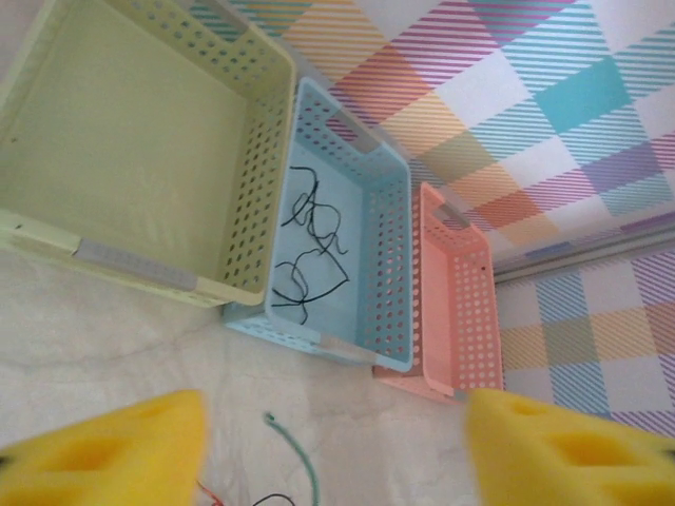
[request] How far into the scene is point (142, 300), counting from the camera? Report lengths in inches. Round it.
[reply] That's 14 in.
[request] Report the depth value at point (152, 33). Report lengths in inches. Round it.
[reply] About 17 in.
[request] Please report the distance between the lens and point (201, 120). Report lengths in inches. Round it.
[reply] Its depth is about 17 in.
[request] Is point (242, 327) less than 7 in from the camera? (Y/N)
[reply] N
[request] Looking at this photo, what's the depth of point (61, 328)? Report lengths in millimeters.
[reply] 302 mm or so.
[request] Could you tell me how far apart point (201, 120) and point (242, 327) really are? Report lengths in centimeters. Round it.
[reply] 23 cm
